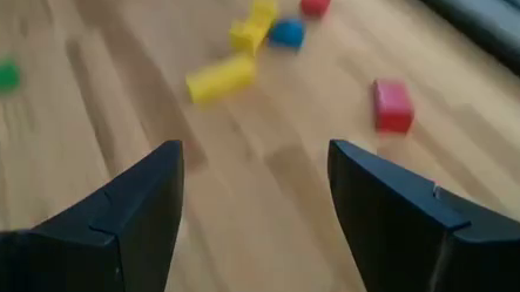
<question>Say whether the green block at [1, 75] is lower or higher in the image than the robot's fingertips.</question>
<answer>Higher</answer>
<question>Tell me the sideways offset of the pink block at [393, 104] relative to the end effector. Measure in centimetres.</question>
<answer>Right: 14.6 centimetres</answer>
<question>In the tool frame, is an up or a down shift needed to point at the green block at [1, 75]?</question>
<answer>Down</answer>
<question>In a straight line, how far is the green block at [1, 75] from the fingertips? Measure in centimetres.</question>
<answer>39.6 centimetres</answer>
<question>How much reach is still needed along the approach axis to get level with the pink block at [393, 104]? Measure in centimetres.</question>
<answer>23.3 centimetres</answer>
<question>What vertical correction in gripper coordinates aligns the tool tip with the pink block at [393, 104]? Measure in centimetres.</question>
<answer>Down: 8.2 centimetres</answer>
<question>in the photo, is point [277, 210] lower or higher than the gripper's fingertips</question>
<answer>Lower</answer>
